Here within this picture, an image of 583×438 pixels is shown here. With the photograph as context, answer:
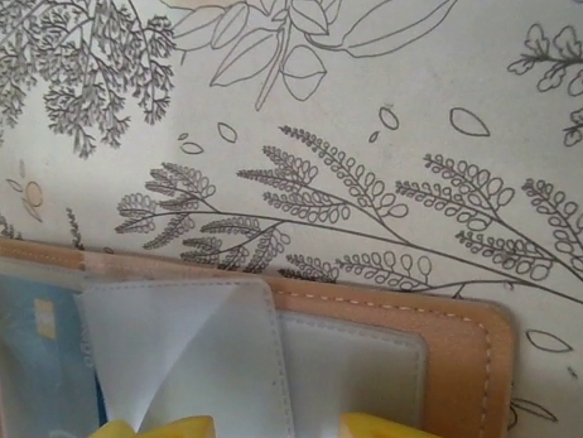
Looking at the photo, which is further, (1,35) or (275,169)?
(1,35)

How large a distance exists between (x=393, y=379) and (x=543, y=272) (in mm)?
33

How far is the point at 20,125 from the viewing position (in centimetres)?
13.9

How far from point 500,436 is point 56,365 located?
4.84 inches

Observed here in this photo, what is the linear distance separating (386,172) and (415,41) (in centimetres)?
2.2

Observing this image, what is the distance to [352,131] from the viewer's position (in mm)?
90

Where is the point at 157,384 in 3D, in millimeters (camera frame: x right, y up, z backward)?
(-34, -41, -120)

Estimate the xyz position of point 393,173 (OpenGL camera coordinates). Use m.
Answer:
(0.018, 0.008, -0.088)

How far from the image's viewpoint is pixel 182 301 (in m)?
0.11

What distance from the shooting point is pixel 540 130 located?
76 mm

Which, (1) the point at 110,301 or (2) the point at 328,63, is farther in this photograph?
(1) the point at 110,301

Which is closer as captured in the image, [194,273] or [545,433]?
[545,433]

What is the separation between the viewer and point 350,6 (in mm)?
88

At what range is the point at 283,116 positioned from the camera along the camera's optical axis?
0.318ft

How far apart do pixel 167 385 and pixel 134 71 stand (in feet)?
0.25

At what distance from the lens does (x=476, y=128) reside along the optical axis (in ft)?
0.26

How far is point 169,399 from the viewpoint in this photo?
0.388 ft
